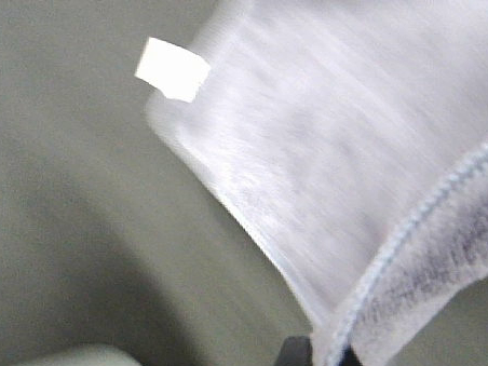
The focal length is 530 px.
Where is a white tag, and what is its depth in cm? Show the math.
Position in the image: (174, 67)
Endpoints: (163, 96), (181, 47)
Apparent span = sqrt((181 - 163)^2 + (96 - 47)^2) = 52 px
Physical span ≈ 3.1 cm
Distance from the camera = focal length * physical span / apparent span = 530 * 3.1 / 52 = 31.6 cm
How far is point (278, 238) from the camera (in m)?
0.309
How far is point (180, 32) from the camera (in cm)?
32.4
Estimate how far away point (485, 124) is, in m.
0.269
